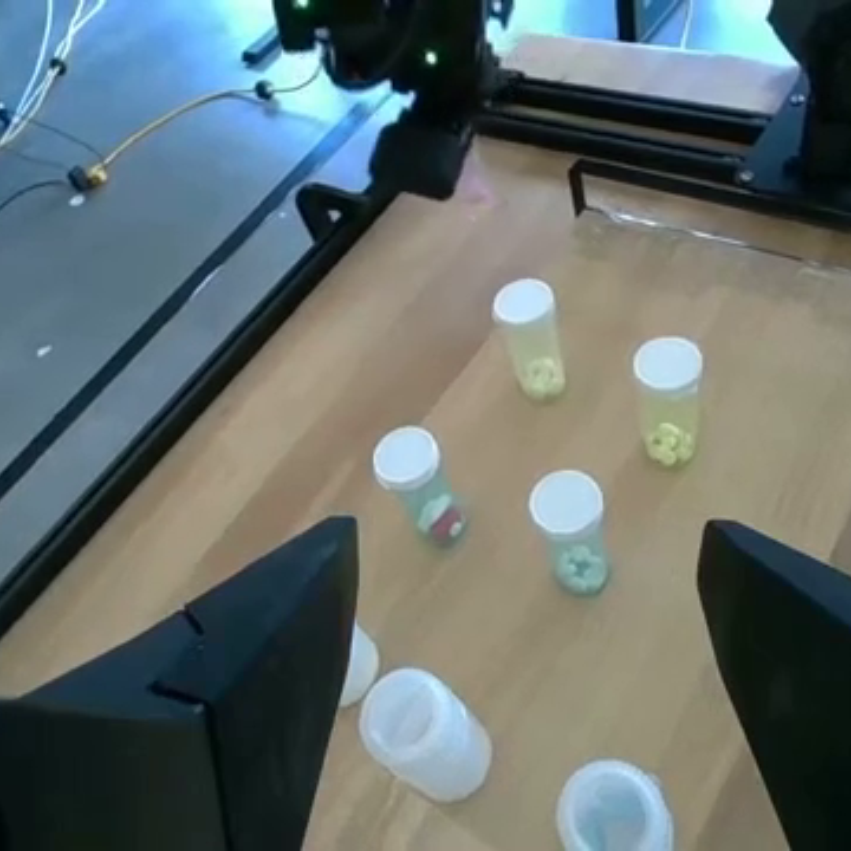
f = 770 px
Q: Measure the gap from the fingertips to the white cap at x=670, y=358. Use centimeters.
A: 20.9 cm
